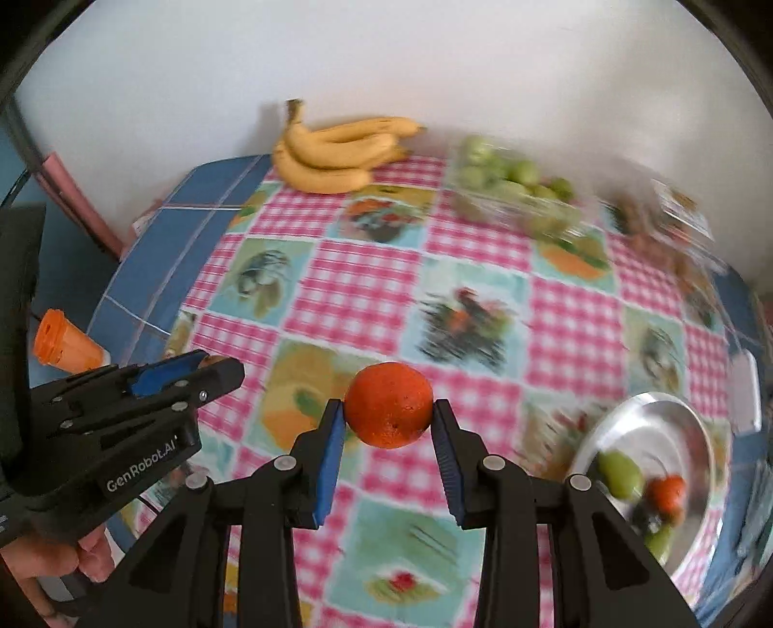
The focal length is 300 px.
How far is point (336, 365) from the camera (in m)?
0.265
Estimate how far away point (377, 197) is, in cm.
35.5
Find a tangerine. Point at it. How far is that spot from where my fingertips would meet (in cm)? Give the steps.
Where the fingertips would meet: at (387, 413), depth ≈ 12.9 cm
Tangerine: at (387, 402), depth ≈ 10.8 cm
Ahead = object depth - fingertip depth = 10.8 - 12.9 = -2.1 cm
Right of the fingertips ≈ 0.0 cm
Down from the fingertips ≈ -1.0 cm
Total distance = √(ahead² + right² + down²) = √((-2.1)² + 0.0² + (-1.0)²) = 2.3 cm
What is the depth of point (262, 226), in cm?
35.2
